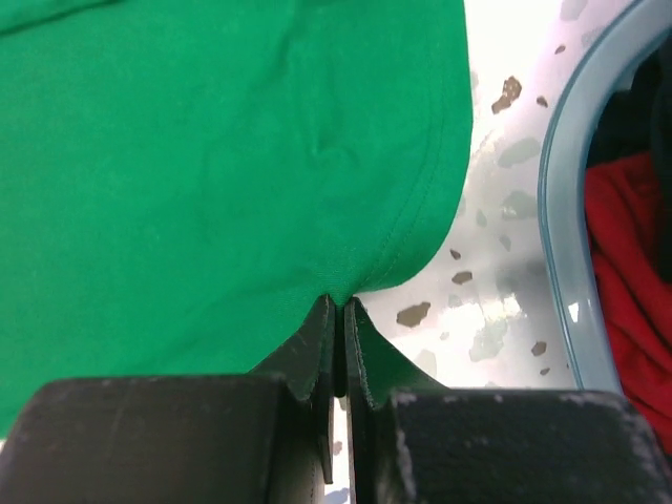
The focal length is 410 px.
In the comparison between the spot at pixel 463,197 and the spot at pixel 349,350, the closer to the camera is the spot at pixel 349,350.
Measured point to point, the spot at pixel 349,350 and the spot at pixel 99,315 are 19.7 centimeters apart.
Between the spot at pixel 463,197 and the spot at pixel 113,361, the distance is 21.2 centimeters.
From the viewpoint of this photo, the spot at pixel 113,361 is 23.2 centimeters away.
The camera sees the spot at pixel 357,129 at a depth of 20.9 centimeters.
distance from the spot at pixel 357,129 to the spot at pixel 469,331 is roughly 11.8 centimeters
